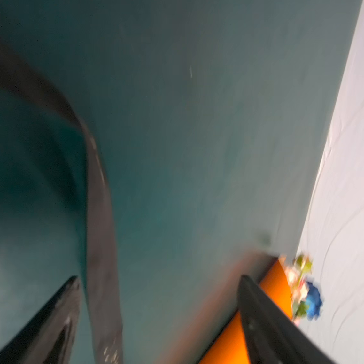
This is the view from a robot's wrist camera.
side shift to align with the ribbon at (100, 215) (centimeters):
3 left
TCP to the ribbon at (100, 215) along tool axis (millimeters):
39
